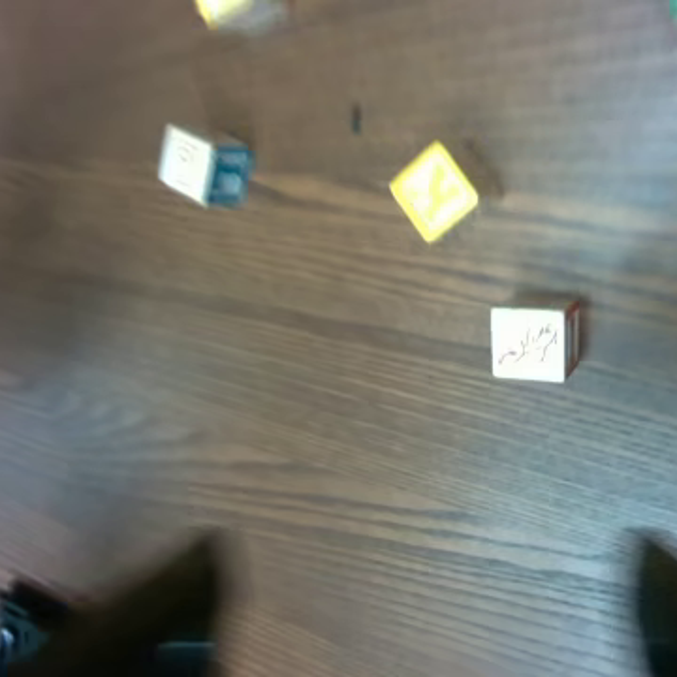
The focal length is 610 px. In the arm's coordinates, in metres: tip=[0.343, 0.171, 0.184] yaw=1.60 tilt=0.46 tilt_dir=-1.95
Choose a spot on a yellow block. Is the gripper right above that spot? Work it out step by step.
Yellow block: pixel (435, 194)
Spot straight below the gripper: (610, 318)
Gap right in the picture: about -0.070 m
Gap up in the picture: about 0.051 m
Picture right, in the arm's axes = (cos(yaw), sin(yaw)) = (cos(1.60), sin(1.60)) = (-0.029, 1.000)
Picture up, in the arm's axes = (-sin(yaw), cos(yaw)) = (-1.000, -0.029)
Move = gap right * picture right + gap up * picture up = -0.070 * (-0.029, 1.000) + 0.051 * (-1.000, -0.029) = (-0.049, -0.071) m
Goal = tip + move = (0.343, 0.171) + (-0.049, -0.071) = (0.294, 0.100) m
Distance to move = sqrt((-0.049)^2 + (-0.071)^2) = 0.086 m
Lined up (within 0.02 m)? 0.086 >= 0.02, so no
